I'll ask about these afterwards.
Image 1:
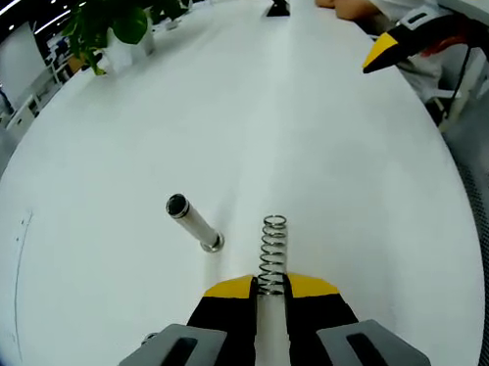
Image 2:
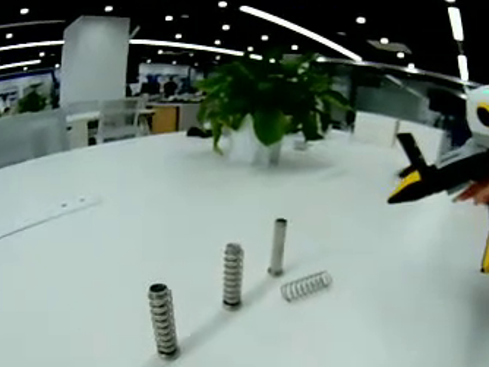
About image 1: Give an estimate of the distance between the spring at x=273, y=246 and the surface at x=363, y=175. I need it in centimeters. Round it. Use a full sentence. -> The distance of the spring at x=273, y=246 from the surface at x=363, y=175 is about 9 centimetres.
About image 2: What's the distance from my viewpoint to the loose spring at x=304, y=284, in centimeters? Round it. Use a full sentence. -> The loose spring at x=304, y=284 appears at a camera distance of 28 centimetres.
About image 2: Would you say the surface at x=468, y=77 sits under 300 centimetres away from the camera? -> no
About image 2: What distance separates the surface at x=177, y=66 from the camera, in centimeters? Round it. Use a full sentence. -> The camera is separated from the surface at x=177, y=66 by 613 centimetres.
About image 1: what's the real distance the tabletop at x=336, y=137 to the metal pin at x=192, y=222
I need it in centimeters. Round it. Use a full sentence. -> The tabletop at x=336, y=137 and the metal pin at x=192, y=222 sit about 15 centimetres from each other.
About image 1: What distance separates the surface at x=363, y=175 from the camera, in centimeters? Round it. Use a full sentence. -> From the lens, the surface at x=363, y=175 is about 15 centimetres away.
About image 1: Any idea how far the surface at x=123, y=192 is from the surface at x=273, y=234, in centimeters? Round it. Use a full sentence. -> The 3D distance between the surface at x=123, y=192 and the surface at x=273, y=234 comes to 15 centimetres.
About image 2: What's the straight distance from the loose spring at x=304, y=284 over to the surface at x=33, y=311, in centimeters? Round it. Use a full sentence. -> Measured point to point, the loose spring at x=304, y=284 and the surface at x=33, y=311 are 26 centimetres apart.
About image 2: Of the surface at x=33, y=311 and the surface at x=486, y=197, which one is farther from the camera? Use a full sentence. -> Between the surface at x=486, y=197 and the surface at x=33, y=311, the object deeper in the scene is the surface at x=486, y=197.
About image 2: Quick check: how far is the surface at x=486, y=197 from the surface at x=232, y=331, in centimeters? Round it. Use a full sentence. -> The distance separating the surface at x=486, y=197 and the surface at x=232, y=331 is roughly 30 centimetres.
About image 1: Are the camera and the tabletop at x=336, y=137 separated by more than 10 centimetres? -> yes
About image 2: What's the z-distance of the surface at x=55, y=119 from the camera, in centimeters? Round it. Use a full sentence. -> The range from the camera to the surface at x=55, y=119 is 121 centimetres.
